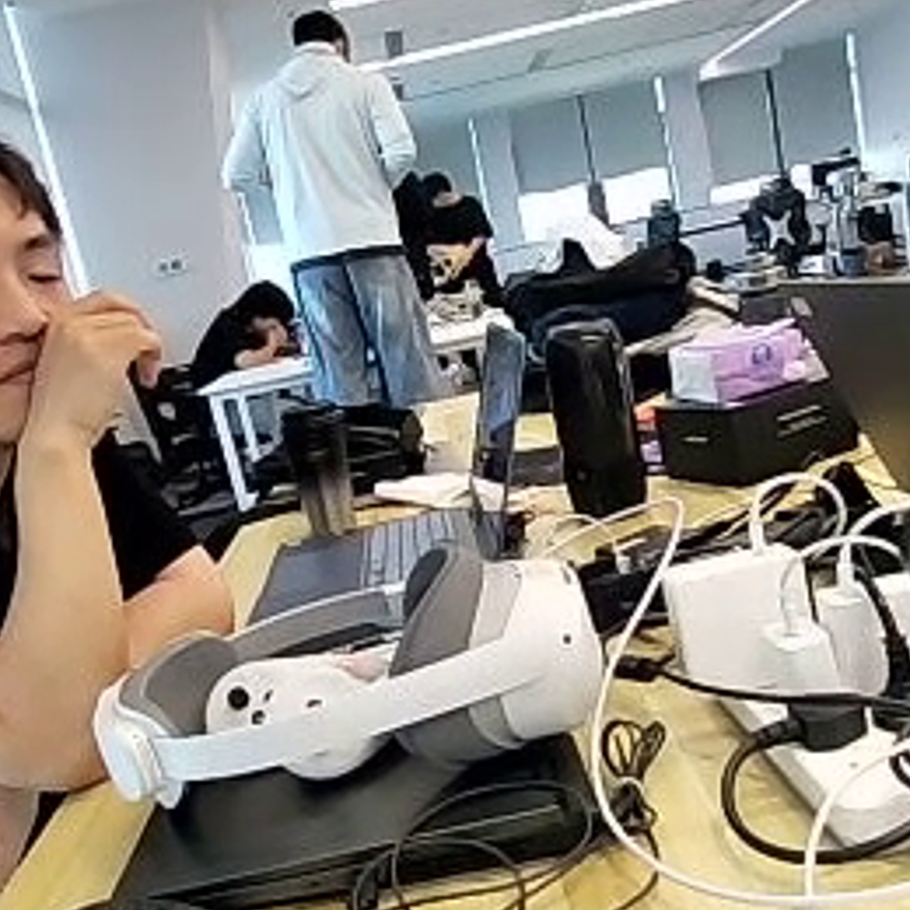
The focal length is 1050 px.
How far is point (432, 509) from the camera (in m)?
1.413
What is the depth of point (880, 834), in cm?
47.7
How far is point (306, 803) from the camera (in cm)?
59.9
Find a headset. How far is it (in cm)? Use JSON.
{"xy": [491, 673], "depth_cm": 55.1}
